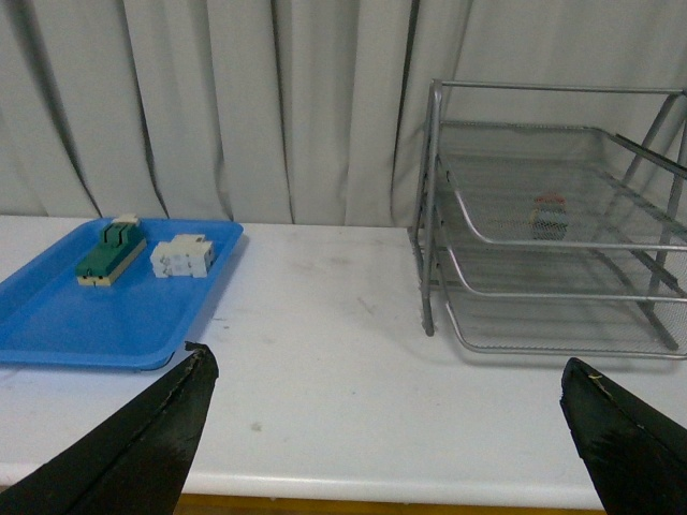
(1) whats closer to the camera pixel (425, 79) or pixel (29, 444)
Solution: Pixel (29, 444)
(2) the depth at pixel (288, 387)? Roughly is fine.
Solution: 43 cm
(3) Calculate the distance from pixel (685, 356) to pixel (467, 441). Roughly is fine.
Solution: 29 cm
